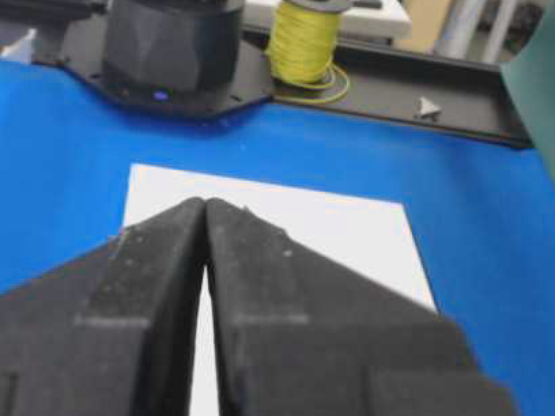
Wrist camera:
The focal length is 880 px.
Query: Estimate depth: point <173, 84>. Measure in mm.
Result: 693mm
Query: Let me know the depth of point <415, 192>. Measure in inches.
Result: 27.1in
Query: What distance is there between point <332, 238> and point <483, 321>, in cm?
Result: 11.2cm
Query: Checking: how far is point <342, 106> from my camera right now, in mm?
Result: 808mm
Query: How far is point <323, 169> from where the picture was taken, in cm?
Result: 68.8cm
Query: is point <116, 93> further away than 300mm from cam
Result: Yes
